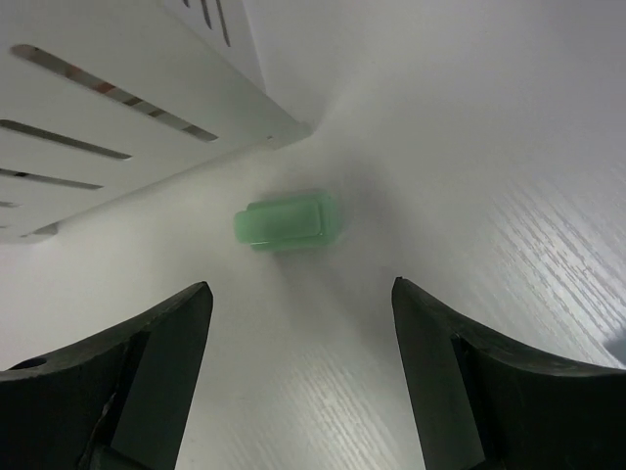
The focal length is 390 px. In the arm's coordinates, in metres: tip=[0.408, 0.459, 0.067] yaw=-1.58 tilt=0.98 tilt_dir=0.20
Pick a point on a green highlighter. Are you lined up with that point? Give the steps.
Green highlighter: pixel (294, 222)
Where the gripper would land, going straight down: (323, 284)
Error right in the picture ≈ -0.008 m
Error up in the picture ≈ 0.027 m
Picture right, in the arm's axes = (cos(yaw), sin(yaw)) = (cos(-1.58), sin(-1.58)) = (-0.009, -1.000)
Picture up, in the arm's axes = (-sin(yaw), cos(yaw)) = (1.000, -0.009)
Move = error right × picture right + error up × picture up = -0.008 × (-0.009, -1.000) + 0.027 × (1.000, -0.009) = (0.027, 0.008) m
Goal = tip + move = (0.408, 0.459) + (0.027, 0.008) = (0.435, 0.467) m
Length of the move = √(0.027² + 0.008²) = 0.028 m
Lined up (within 0.02 m)? 0.028 ≥ 0.02, so no
